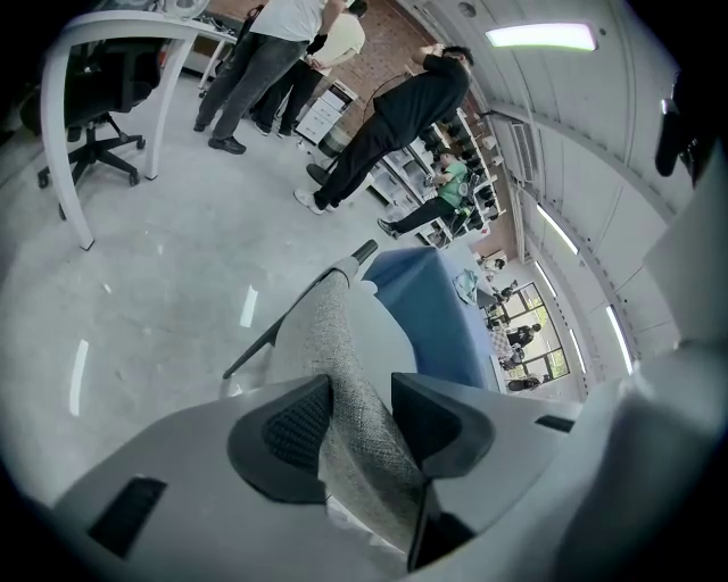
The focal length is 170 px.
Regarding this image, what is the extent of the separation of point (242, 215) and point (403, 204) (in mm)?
2705

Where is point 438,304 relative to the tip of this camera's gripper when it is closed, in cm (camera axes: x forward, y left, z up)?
(44.4, -25.9, 1.0)

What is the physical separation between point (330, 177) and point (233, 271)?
917mm

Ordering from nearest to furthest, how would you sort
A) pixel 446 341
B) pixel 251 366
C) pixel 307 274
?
pixel 446 341 < pixel 251 366 < pixel 307 274

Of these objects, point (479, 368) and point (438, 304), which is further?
point (438, 304)

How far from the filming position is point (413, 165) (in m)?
2.334

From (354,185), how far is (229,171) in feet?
3.067

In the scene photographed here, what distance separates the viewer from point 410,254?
26.00 inches

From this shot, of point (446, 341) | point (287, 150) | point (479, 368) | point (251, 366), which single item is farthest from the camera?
point (287, 150)

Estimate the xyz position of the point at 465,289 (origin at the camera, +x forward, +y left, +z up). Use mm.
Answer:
(542, -367, 7)

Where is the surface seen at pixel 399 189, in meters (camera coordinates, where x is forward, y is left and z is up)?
(2.595, -0.666, 1.717)

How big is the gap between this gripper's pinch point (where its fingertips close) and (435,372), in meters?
0.523

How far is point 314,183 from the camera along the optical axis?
1516 millimetres

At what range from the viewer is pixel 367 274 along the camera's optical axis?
76.9 centimetres

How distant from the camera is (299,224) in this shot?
1.124 m

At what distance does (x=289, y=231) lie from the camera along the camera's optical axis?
1031mm

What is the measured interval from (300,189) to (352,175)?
1.489ft

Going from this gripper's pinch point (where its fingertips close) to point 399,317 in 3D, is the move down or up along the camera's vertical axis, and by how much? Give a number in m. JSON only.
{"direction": "down", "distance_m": 0.055}

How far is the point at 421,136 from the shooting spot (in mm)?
1880

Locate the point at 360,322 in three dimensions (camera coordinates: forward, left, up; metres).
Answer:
(0.462, 0.000, -0.085)

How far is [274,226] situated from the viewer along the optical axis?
958mm

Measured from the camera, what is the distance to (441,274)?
56.3cm

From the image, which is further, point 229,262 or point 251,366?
point 229,262

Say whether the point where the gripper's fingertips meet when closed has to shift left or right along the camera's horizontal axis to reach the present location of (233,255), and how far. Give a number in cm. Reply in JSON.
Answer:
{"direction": "left", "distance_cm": 61.4}

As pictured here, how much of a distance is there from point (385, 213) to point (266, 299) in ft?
8.198

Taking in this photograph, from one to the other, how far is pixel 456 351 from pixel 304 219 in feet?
4.043

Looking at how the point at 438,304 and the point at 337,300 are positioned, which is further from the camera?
the point at 438,304
